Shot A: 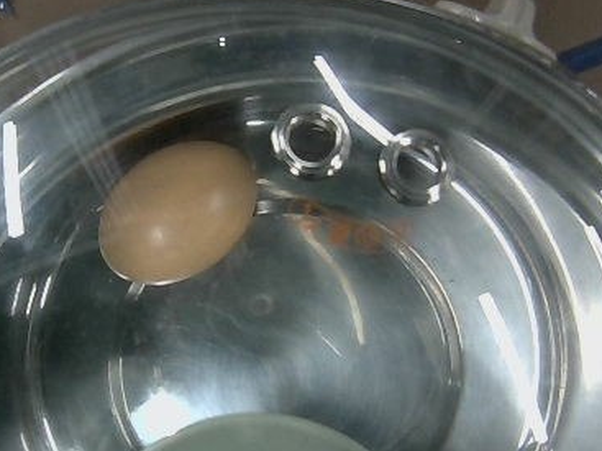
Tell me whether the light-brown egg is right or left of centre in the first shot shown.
Left
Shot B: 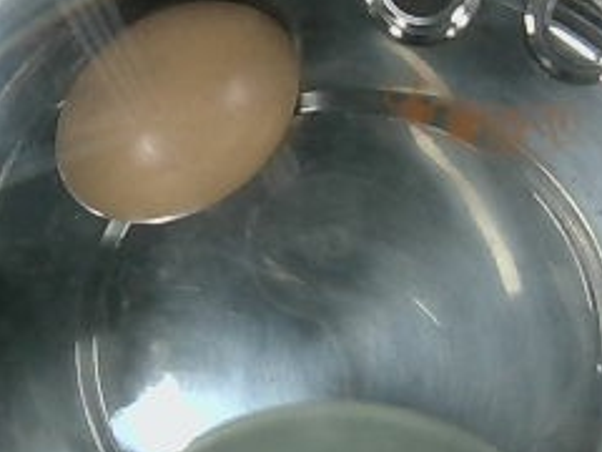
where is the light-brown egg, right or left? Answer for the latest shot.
Left
